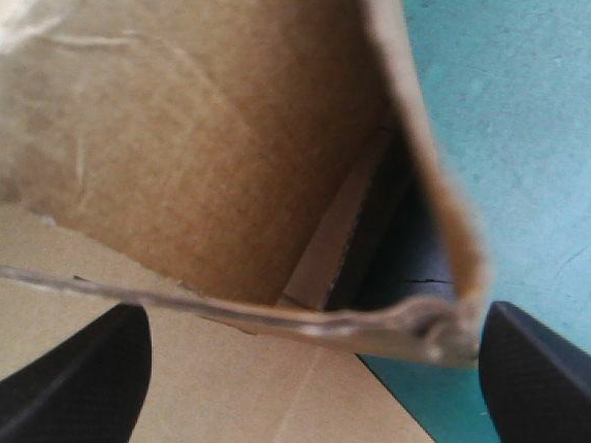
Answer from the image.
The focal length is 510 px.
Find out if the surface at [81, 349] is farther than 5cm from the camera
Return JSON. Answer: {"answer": true}
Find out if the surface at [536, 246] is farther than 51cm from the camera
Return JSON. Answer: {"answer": false}
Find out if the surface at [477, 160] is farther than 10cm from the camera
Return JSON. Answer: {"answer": true}
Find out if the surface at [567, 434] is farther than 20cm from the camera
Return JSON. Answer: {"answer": false}
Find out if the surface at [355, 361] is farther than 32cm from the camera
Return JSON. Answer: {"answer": false}
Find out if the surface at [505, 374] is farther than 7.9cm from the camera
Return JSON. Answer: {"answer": true}
